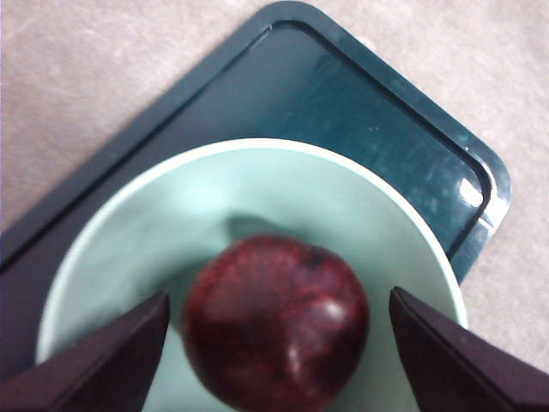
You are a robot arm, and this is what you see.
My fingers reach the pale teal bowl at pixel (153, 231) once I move 46 millimeters left, 15 millimeters up and 21 millimeters forward.
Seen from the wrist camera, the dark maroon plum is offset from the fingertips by 3 millimeters left.
